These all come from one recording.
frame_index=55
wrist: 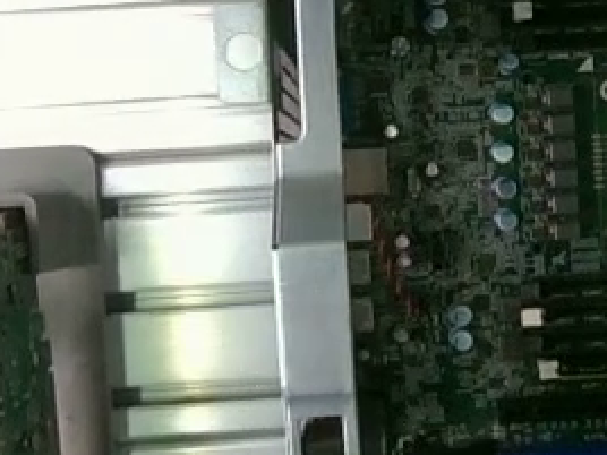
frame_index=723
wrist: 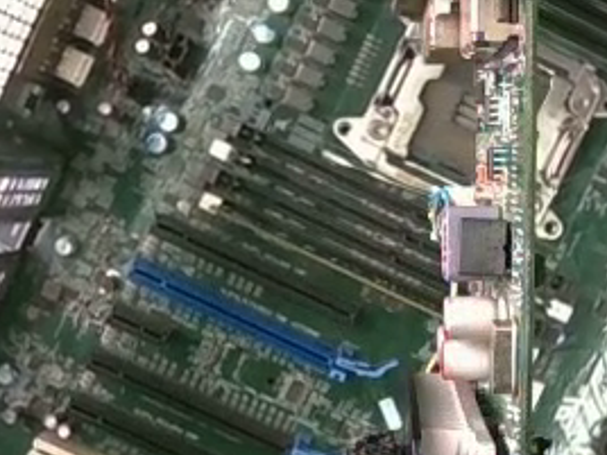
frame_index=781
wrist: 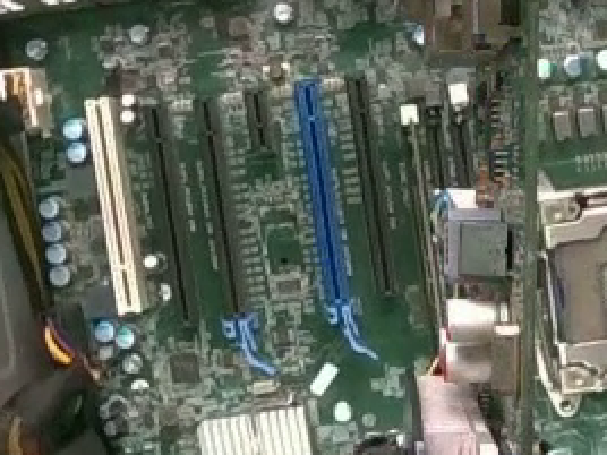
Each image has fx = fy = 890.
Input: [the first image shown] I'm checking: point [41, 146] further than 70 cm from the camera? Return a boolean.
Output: false
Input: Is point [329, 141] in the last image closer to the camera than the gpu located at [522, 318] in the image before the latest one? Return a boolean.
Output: false
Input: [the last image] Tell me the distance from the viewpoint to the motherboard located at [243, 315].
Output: 35.8 cm
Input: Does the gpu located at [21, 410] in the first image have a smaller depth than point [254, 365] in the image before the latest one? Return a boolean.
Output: true
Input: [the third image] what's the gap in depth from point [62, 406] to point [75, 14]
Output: 5.0 cm
